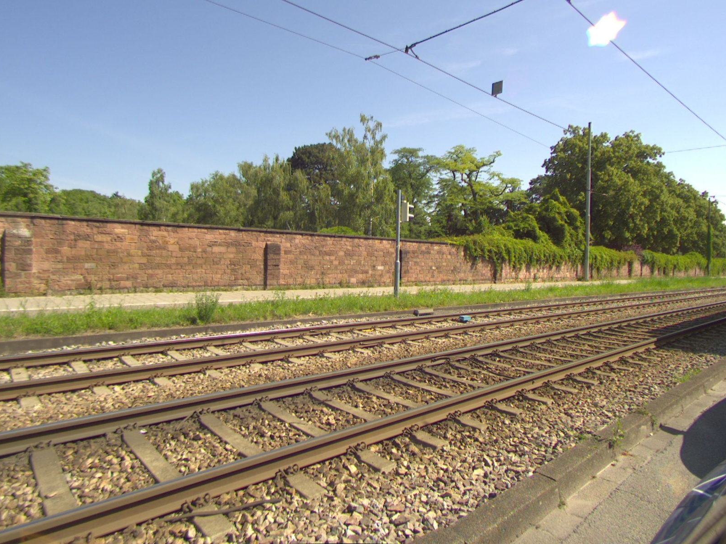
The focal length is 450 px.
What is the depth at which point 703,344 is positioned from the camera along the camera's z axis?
891 cm

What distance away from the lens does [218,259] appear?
1457cm

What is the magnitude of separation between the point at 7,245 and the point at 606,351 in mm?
13448

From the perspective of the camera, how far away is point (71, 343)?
6804 millimetres

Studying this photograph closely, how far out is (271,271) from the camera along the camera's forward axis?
15798 mm

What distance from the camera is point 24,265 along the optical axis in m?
11.0

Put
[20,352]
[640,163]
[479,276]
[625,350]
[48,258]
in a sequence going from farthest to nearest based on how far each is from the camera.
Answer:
[640,163], [479,276], [48,258], [625,350], [20,352]

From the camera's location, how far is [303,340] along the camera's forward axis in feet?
27.4

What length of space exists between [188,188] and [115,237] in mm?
58343

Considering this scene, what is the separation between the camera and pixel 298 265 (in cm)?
1668

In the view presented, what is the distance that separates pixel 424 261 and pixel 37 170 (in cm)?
6261

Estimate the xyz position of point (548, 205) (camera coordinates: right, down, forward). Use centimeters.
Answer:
(1330, -460, 3294)

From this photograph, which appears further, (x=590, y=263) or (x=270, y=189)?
(x=270, y=189)

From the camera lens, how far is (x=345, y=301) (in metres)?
11.4

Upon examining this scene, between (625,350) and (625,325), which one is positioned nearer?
(625,350)

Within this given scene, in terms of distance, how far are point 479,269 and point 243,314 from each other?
17835mm

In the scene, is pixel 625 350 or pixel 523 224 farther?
pixel 523 224

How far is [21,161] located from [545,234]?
6603 centimetres

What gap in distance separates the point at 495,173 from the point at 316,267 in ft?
111

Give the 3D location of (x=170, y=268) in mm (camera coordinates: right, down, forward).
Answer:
(-5890, -98, 13551)

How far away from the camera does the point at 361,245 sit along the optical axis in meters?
18.8

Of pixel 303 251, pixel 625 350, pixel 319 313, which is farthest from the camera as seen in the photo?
pixel 303 251

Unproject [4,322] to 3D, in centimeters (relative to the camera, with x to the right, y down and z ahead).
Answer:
(-560, 76, 682)
